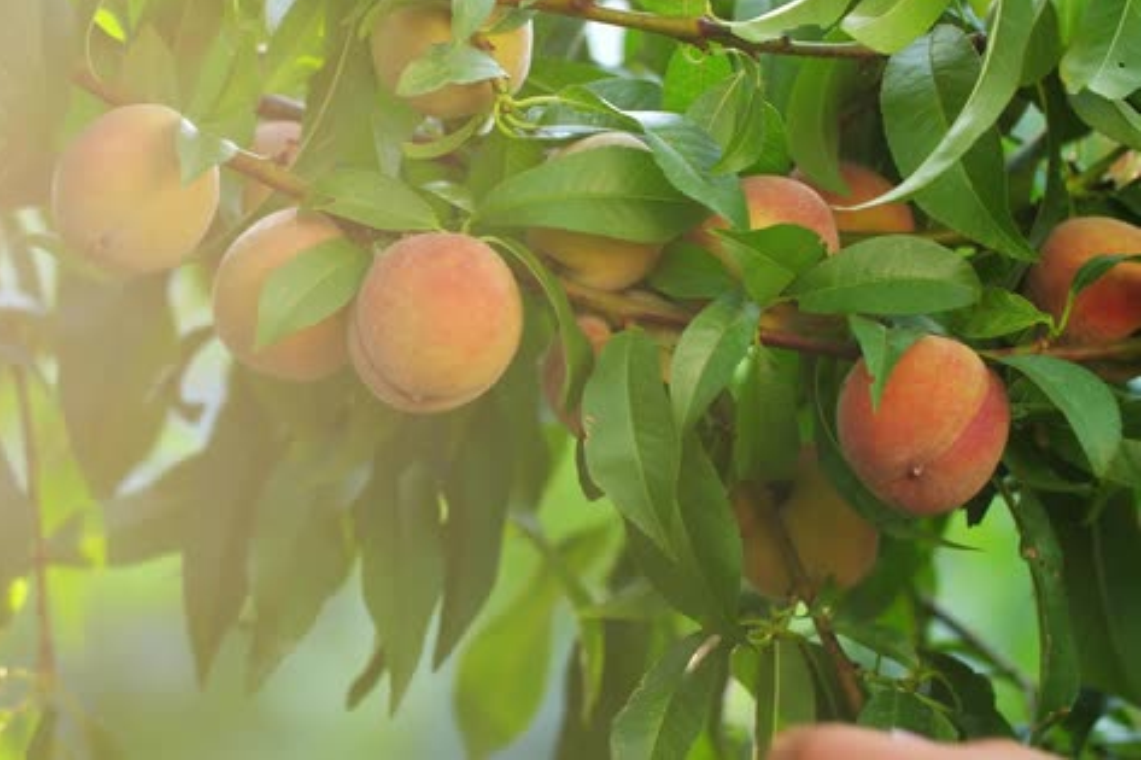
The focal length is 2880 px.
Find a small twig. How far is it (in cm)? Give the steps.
Position in the image: (39, 536)
Edges: (22, 367), (49, 684)
Size in pixels = sqrt((49 - 22)**2 + (684 - 367)**2) = 318 px
Real size ~ 13.6 cm
Distance from the camera = focal length * real size / size in pixels = 2880 * 13.6 / 318 = 123.2 cm
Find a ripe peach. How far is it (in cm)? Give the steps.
Position in the image: (925, 428)
Edges: (864, 483), (987, 370)
Size in pixels = sqrt((987 - 864)**2 + (483 - 370)**2) = 167 px
Real size ~ 6.1 cm
Distance from the camera = focal length * real size / size in pixels = 2880 * 6.1 / 167 = 105.2 cm
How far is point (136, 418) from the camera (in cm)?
131.7
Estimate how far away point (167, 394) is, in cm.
134.4
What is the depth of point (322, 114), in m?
1.067
